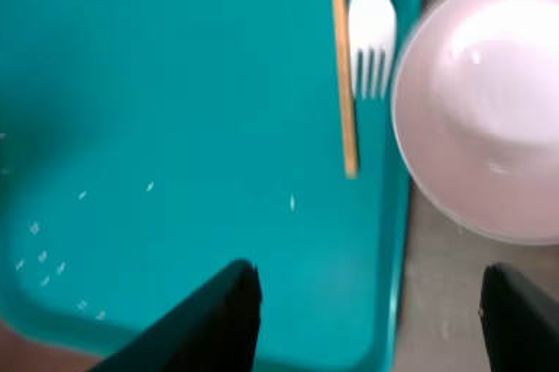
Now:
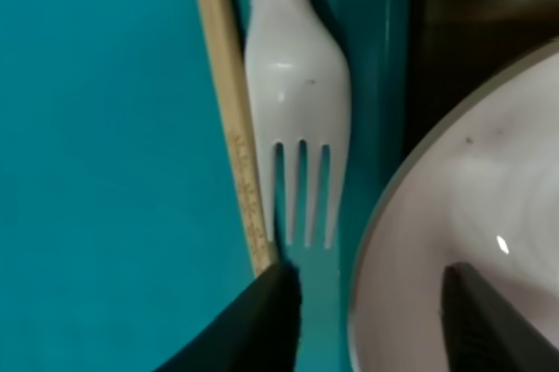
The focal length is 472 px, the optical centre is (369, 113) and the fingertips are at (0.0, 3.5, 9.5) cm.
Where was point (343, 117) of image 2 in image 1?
[392, 36]
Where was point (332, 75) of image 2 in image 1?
[388, 16]
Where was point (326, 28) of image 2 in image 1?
out of view
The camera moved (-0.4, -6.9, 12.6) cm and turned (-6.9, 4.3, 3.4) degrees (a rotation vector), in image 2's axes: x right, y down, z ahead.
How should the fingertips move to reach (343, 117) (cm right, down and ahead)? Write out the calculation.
Same point in image 1: (392, 36)
Lens distortion: small
With the camera's turn undone = (392, 36) rotated by (6.9, -4.3, -3.4) degrees = (350, -24)
Disparity in y = -24 - 117 = -141 px
Pixels from centre = -24 - 113 = -137 px
Depth = (focal length * move down - pixels from centre * move ahead) / disparity = (472 * (-6.9) - (-137) * 12.6) / (-141) = (-3256.8 - (-1726.2)) / (-141) = -1530.6 / (-141) = 10.9 cm
Right of the camera = (x - centre x) * depth / focal length = (343 - 369) * 10.9 / 472 = -0.6 cm
Down from the camera = (y - centre y) * depth / focal length = (117 - 113) * 10.9 / 472 = 0.1 cm
Offset = (right, down, depth) - fingertips = (-0.6, 0.1, 10.9) - (0.0, 3.5, 9.5) = (-0.6, -3.4, 1.4) cm
Between the fingers? no
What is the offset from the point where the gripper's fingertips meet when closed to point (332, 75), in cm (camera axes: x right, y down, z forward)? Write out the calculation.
Same point in image 1: (388, 16)
Lens distortion: small
With the camera's turn undone = (388, 16) rotated by (6.9, -4.3, -3.4) degrees = (345, -45)
Disparity in y = -45 - 75 = -120 px
Pixels from centre = -45 - 113 = -158 px
Depth = (focal length * move down - pixels from centre * move ahead) / disparity = (472 * (-6.9) - (-158) * 12.6) / (-120) = (-3256.8 - (-1990.8)) / (-120) = -1266 / (-120) = 10.6 cm
Right of the camera = (x - centre x) * depth / focal length = (332 - 369) * 10.6 / 472 = -0.8 cm
Down from the camera = (y - centre y) * depth / focal length = (75 - 113) * 10.6 / 472 = -0.9 cm
Offset = (right, down, depth) - fingertips = (-0.8, -0.9, 10.6) - (0.0, 3.5, 9.5) = (-0.8, -4.4, 1.1) cm
Between the fingers? no
